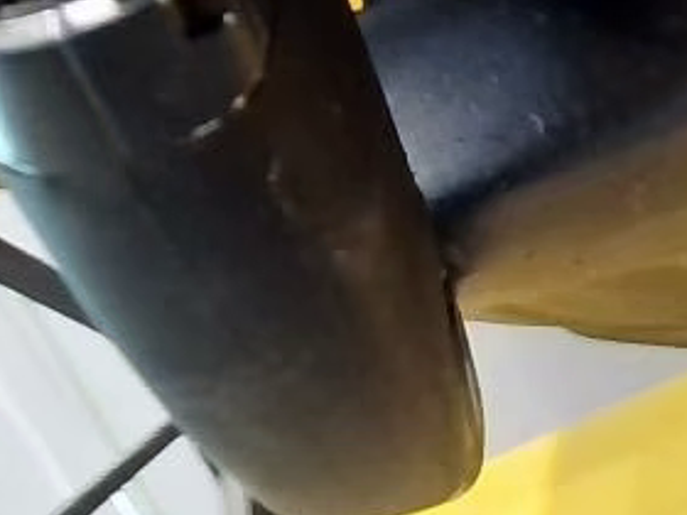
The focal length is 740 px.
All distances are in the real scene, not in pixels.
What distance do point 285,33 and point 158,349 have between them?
37 millimetres

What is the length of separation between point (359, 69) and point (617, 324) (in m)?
0.060

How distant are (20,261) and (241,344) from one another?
1.905 feet

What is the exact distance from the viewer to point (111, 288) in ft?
0.248

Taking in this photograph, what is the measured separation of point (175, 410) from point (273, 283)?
2.4 cm

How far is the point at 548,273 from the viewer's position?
0.297 ft

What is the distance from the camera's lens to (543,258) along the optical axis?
0.289ft

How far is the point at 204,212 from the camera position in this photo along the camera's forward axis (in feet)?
0.224

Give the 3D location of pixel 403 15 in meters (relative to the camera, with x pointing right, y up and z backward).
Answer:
(0.008, 0.032, -0.095)

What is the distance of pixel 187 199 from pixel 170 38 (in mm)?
15

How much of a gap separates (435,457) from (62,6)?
0.230ft

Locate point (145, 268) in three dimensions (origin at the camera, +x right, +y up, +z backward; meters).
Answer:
(-0.018, -0.001, -0.073)

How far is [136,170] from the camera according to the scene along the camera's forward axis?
65 mm

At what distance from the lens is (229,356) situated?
82 mm

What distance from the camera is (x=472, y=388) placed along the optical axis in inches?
3.91

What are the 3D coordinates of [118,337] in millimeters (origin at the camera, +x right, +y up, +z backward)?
(-23, -8, -82)

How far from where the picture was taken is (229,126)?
6.3 centimetres

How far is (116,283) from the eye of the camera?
75mm
